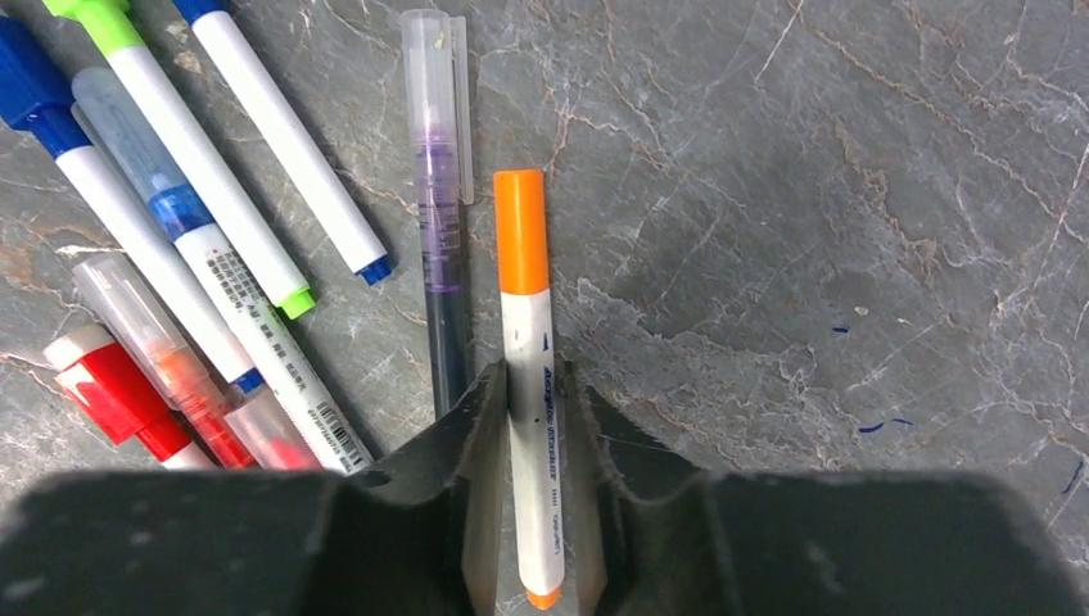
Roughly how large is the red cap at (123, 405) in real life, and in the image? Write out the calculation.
Physical span ≈ 4.0 cm
Opposite edges: (65, 336), (169, 459)
Span in pixels = √((169 - 65)² + (459 - 336)²) = 161 px
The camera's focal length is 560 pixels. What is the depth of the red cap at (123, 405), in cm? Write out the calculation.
Distance from the camera = focal length × physical span / span in pixels = 560 × 4.0 / 161 = 13.9 cm
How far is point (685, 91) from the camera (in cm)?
13.7
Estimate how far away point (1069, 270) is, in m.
0.148
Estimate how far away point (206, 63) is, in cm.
13.6
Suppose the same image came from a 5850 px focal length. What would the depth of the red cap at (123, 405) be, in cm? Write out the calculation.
Distance from the camera = focal length × physical span / span in pixels = 5850 × 4.0 / 161 = 145.3 cm
